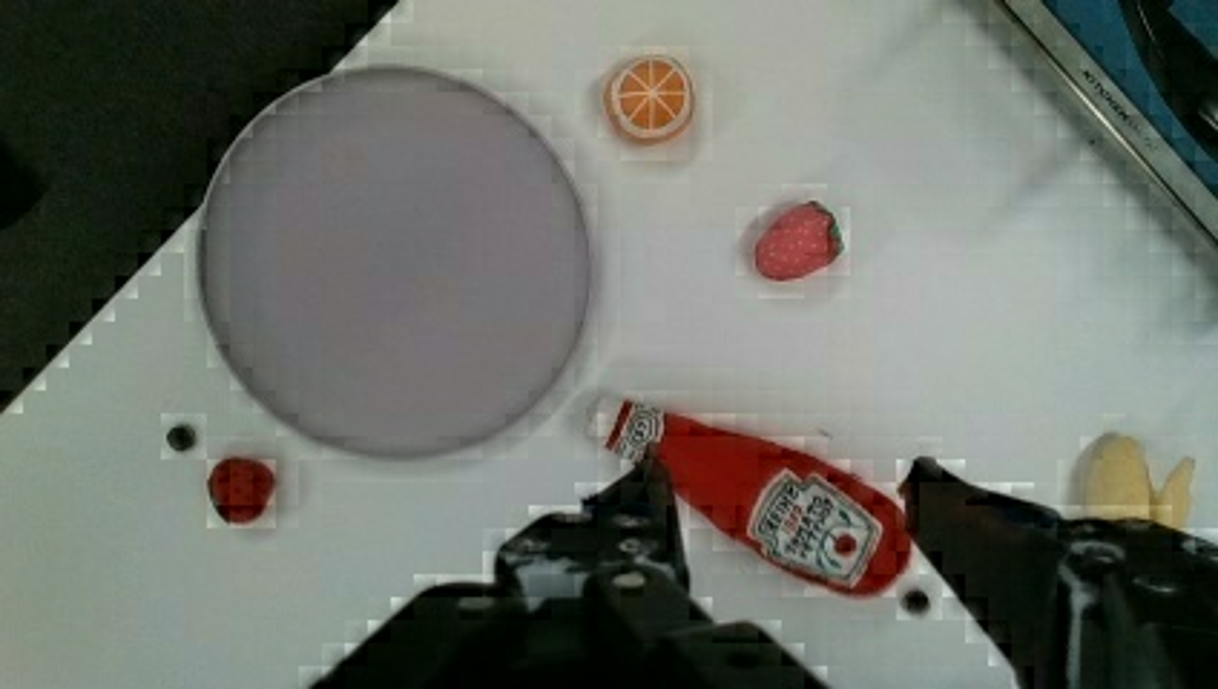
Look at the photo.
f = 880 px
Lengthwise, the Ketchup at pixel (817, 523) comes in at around 21.1 cm.
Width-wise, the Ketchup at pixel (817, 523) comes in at 6.0 cm.
